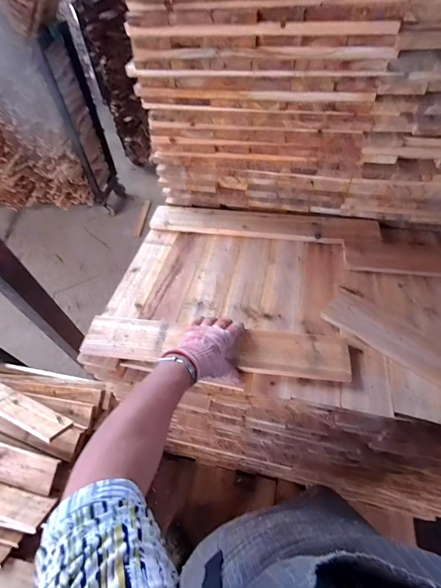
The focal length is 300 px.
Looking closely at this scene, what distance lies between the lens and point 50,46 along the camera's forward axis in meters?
1.84

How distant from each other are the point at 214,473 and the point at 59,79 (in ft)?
8.12

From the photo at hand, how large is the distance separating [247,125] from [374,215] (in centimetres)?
38.5

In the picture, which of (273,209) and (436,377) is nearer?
(436,377)

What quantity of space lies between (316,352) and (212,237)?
40.2cm

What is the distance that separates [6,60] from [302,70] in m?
2.18

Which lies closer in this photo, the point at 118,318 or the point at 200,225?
the point at 118,318

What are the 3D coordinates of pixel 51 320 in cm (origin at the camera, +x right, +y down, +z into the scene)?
(-37.9, 5.8, 67.6)

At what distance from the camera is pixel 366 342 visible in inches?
22.17

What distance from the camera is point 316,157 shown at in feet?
2.29

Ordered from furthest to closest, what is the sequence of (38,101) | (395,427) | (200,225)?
(38,101) > (200,225) > (395,427)

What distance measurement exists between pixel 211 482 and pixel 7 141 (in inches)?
102.95

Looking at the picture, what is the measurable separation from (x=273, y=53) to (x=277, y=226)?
13.90 inches

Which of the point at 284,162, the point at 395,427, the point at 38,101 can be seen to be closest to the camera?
the point at 395,427

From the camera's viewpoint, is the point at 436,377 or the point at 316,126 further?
the point at 316,126

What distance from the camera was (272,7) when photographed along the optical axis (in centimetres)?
52.4

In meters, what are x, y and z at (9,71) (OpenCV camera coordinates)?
(-1.320, -1.395, 1.888)

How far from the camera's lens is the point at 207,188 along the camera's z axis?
0.81m

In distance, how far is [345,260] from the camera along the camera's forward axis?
70.0cm

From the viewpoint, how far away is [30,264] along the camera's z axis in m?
2.42

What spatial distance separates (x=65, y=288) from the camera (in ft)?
7.41

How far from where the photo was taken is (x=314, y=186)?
738mm

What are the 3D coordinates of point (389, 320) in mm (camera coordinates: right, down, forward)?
(330, 52, 588)
